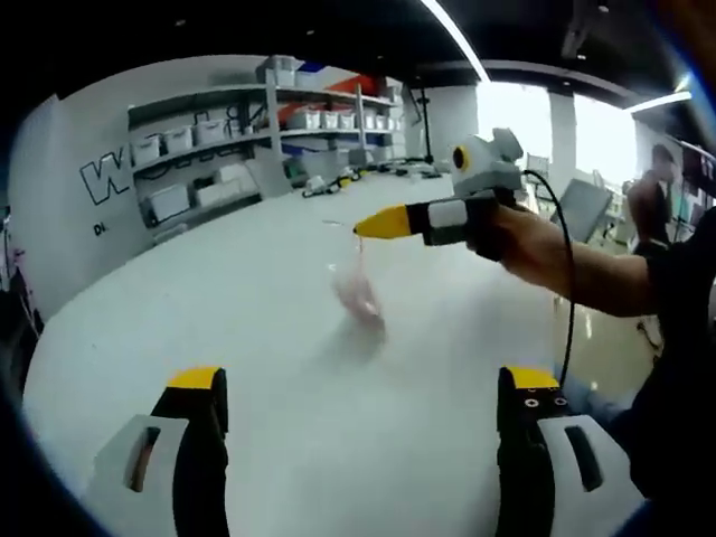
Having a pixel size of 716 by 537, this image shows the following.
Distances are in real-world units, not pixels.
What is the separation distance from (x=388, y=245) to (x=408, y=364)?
29.7cm

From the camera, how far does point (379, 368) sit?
0.720ft

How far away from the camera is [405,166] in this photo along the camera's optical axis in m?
1.351

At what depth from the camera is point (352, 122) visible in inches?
119.37

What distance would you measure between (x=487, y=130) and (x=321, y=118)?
12.476 ft

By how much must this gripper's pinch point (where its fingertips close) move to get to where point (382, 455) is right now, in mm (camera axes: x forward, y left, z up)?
(15, -18, -94)

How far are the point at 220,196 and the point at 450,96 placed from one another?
5260 mm

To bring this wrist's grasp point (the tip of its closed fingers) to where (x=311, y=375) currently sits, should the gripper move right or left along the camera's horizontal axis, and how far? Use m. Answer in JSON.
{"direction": "left", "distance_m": 0.049}

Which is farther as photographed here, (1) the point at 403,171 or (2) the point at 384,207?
(1) the point at 403,171

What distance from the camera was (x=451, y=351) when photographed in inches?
8.92

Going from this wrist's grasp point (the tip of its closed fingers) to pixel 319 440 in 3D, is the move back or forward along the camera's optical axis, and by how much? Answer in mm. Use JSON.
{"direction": "forward", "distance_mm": 30}

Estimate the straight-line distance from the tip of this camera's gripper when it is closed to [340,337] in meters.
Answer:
0.144

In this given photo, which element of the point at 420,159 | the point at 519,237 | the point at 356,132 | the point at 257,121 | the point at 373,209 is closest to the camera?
the point at 519,237

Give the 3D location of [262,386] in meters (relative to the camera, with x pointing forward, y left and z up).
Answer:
(0.203, 0.102, -0.120)

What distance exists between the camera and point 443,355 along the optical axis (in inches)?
8.84

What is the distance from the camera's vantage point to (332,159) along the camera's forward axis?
117.91 inches

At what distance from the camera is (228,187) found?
2.019 metres

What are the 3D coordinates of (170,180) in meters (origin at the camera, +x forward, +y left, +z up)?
(1.786, 2.074, 0.950)

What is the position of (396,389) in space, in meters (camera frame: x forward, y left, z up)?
(0.196, -0.031, -0.112)

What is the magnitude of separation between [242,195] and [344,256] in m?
2.109

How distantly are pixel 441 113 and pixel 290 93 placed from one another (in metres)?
3.892

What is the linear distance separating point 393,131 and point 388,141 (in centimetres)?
31.2

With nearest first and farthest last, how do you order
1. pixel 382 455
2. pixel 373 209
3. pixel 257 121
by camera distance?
1. pixel 382 455
2. pixel 373 209
3. pixel 257 121

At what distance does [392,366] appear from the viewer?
22.1cm

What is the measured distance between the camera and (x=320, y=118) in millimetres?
2586

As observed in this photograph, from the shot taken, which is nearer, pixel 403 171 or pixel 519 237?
pixel 519 237

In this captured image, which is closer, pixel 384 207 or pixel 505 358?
pixel 505 358
